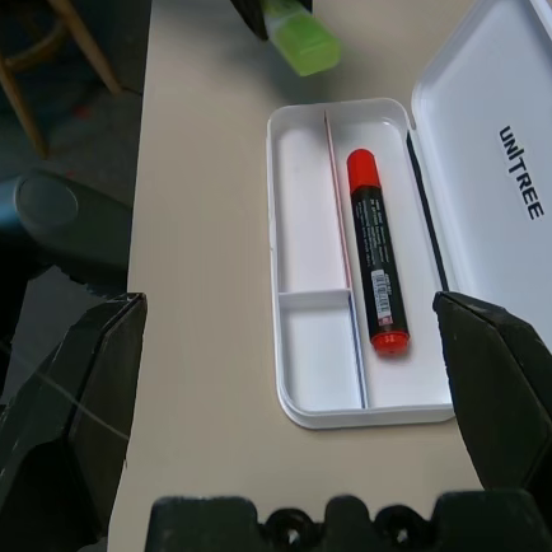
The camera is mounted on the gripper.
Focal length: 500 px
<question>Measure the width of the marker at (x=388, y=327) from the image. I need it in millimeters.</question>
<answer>Approx. 16 millimeters.</answer>
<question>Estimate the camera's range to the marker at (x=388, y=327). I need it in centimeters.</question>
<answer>Approx. 22.9 centimeters.</answer>
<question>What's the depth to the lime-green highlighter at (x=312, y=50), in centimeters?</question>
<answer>Approx. 26.8 centimeters.</answer>
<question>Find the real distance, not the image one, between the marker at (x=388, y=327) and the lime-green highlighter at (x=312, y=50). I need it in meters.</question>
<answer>Approx. 0.153 meters.</answer>
